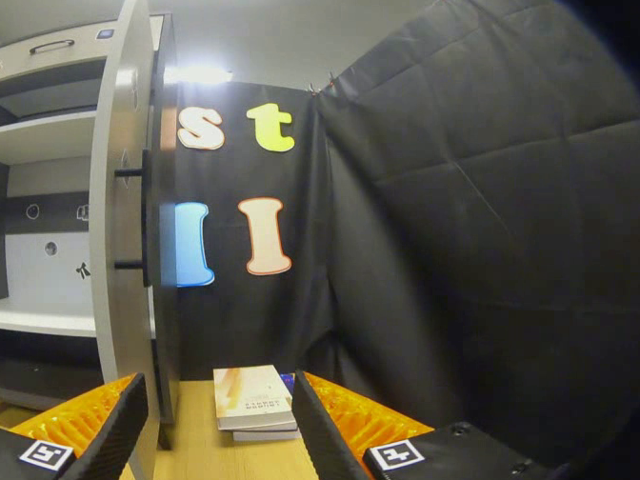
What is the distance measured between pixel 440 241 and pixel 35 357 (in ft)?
3.790

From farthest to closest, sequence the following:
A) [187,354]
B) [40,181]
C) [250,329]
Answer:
[250,329] > [187,354] > [40,181]

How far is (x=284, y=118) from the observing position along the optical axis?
3.985ft

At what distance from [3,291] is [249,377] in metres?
0.761

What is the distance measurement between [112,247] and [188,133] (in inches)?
36.22

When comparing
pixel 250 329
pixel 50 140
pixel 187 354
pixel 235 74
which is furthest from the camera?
pixel 235 74

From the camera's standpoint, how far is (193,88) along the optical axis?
41.33 inches

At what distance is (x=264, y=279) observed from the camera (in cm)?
103.9

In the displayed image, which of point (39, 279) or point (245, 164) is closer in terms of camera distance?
point (39, 279)

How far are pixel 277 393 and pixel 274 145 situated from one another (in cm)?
99.7

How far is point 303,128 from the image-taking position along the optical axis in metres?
1.246

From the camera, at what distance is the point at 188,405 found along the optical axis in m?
0.642

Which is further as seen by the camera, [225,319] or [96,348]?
[225,319]

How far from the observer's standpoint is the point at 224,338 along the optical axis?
0.945m

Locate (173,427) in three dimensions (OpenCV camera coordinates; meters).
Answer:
(-0.300, 0.508, 0.527)

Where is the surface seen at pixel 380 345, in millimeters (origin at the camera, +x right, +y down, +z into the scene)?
(212, 365, 907)

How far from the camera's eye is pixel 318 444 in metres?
0.099

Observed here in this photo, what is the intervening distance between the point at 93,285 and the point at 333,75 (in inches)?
58.53

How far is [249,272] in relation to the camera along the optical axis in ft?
3.320

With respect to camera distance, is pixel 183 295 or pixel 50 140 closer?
pixel 50 140

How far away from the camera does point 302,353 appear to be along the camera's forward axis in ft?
3.596

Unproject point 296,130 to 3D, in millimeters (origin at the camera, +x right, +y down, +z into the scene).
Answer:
(-73, -524, 1227)

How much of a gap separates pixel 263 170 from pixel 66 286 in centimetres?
81.9
